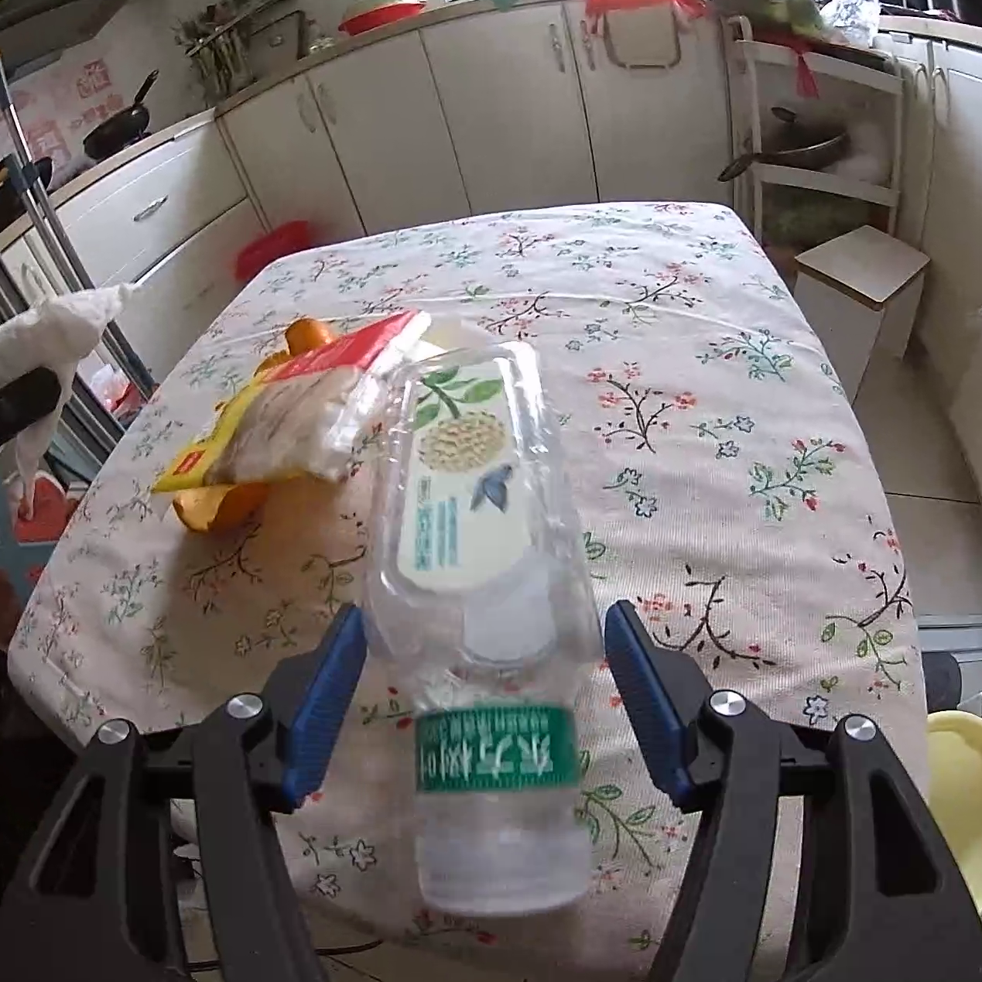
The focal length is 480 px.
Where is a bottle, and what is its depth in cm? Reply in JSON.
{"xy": [479, 596], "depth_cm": 10.0}
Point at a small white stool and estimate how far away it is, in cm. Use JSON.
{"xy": [857, 285], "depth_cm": 50.1}
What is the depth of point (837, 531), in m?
0.141
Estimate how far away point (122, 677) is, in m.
0.170
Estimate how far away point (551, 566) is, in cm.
10.3
